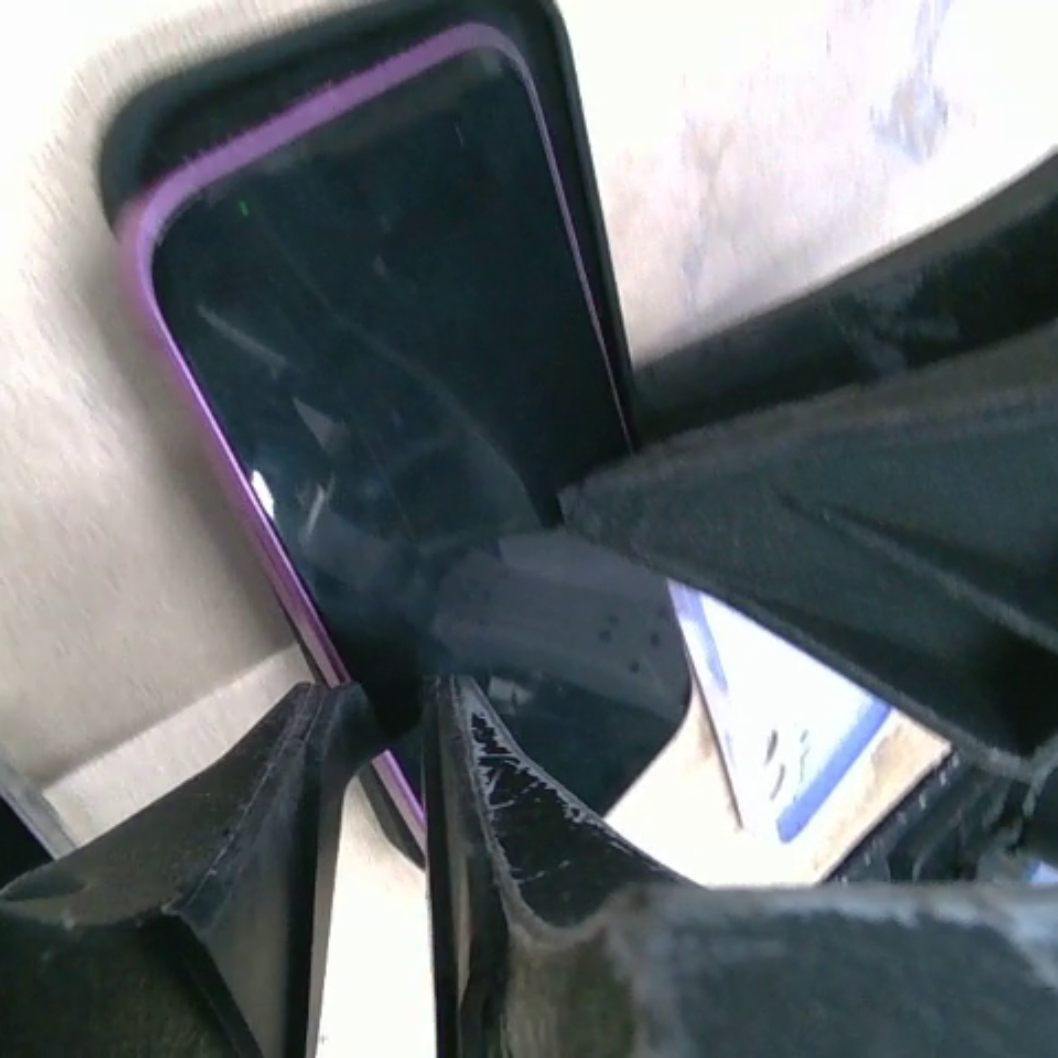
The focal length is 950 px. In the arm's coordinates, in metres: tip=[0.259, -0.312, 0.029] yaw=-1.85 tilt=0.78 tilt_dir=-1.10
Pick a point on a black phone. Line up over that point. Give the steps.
Black phone: pixel (360, 225)
Going straight down, the gripper lands at: (362, 682)
Gap right in the picture ≈ 0.002 m
Gap up in the picture ≈ 0.070 m
Picture right, in the arm's axes = (cos(yaw), sin(yaw)) = (cos(-1.85), sin(-1.85)) = (-0.276, -0.961)
Picture up, in the arm's axes = (-sin(yaw), cos(yaw)) = (0.961, -0.276)
Move = gap right × picture right + gap up × picture up = 0.002 × (-0.276, -0.961) + 0.070 × (0.961, -0.276) = (0.067, -0.021) m
Target = tip + move = (0.259, -0.312) + (0.067, -0.021) = (0.326, -0.333) m
Distance to move = √(0.067² + (-0.021)²) = 0.070 m
Lined up already (within 0.02 m)? 0.070 ≥ 0.02, so no
